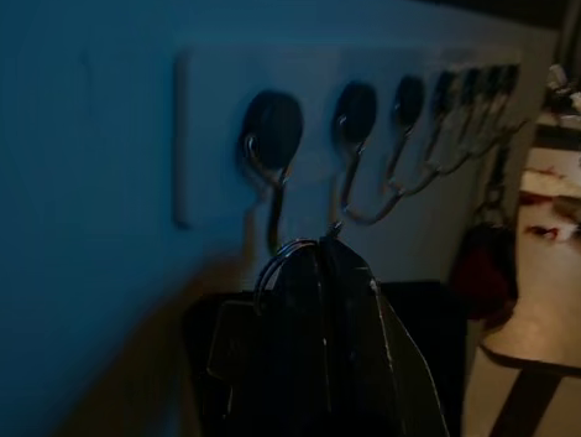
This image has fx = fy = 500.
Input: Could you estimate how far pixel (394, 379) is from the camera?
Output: 7.2 centimetres
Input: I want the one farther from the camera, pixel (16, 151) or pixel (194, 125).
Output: Pixel (194, 125)
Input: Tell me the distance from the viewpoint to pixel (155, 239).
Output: 9.4 centimetres
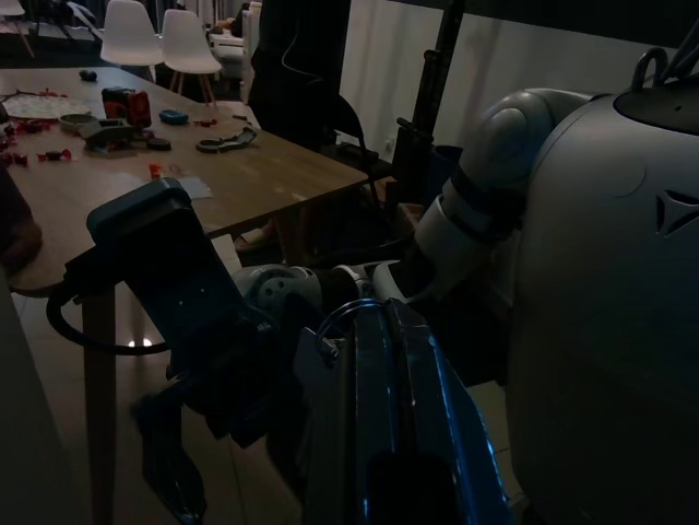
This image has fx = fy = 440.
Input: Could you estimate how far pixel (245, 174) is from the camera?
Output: 85.2 centimetres
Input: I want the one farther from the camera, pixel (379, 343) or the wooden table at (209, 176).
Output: The wooden table at (209, 176)
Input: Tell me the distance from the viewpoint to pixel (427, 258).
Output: 40.0 centimetres
